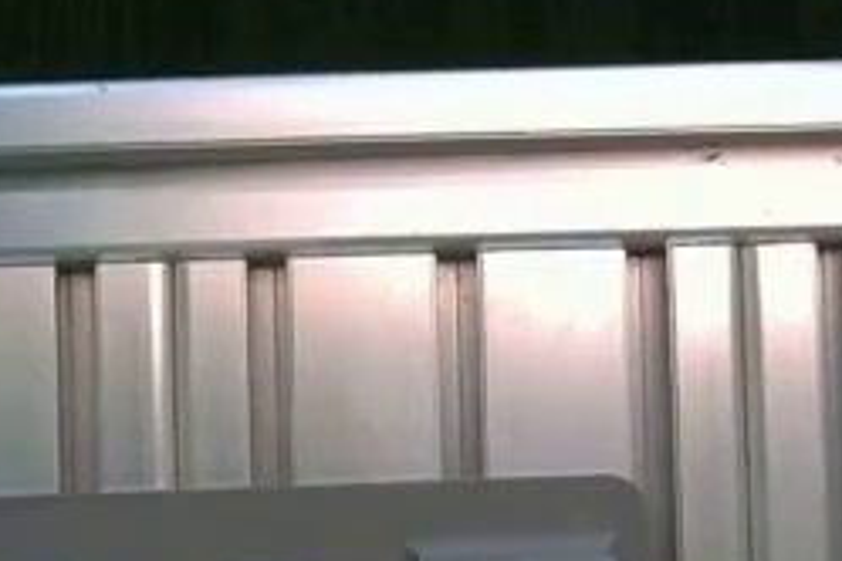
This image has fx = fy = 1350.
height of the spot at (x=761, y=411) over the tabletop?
Relative to the tabletop, the height of the spot at (x=761, y=411) is 0.0 in.

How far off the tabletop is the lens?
The lens's height over the tabletop is 11.0 in.

